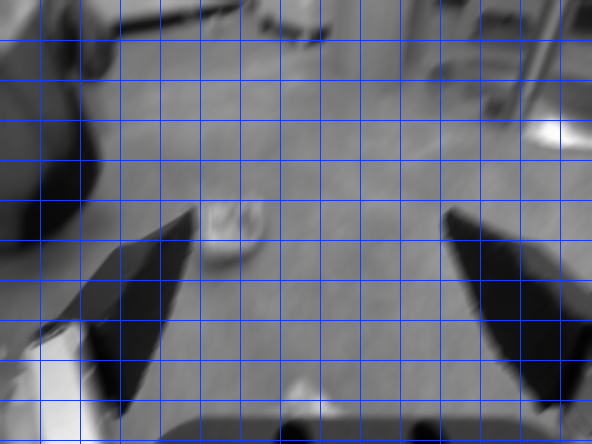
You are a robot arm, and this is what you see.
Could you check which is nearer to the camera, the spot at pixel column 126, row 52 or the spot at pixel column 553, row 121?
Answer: The spot at pixel column 553, row 121.
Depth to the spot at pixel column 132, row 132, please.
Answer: ~26.9 in.
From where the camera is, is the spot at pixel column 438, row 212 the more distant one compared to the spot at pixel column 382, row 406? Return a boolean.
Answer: True
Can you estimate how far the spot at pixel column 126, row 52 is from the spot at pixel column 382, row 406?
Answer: ~46.1 in.
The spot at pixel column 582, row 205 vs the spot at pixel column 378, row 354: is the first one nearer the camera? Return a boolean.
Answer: False
